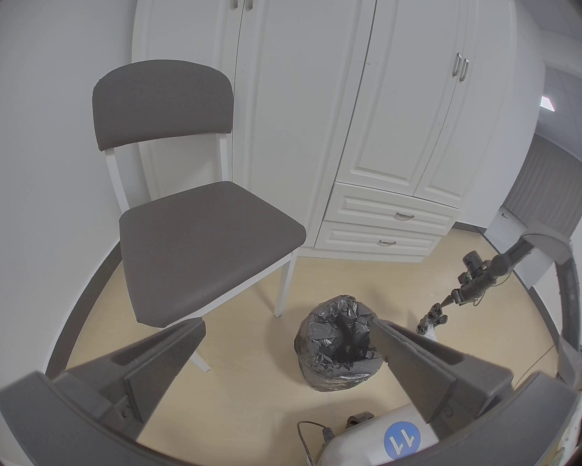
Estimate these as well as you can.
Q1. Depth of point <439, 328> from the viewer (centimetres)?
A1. 71 cm

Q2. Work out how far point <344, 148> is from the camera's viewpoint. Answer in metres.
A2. 0.62 m

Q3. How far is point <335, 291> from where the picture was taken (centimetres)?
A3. 84 cm

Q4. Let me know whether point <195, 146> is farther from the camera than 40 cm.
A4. yes

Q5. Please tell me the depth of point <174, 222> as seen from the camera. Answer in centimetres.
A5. 38 cm

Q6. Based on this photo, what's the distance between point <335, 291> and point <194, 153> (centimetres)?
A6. 84 cm

